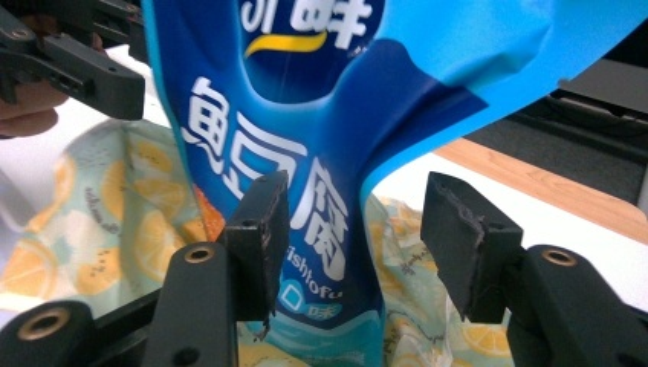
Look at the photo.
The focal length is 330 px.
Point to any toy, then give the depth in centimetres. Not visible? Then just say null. null
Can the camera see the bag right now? yep
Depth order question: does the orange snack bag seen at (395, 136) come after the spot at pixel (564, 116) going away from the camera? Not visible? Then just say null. null
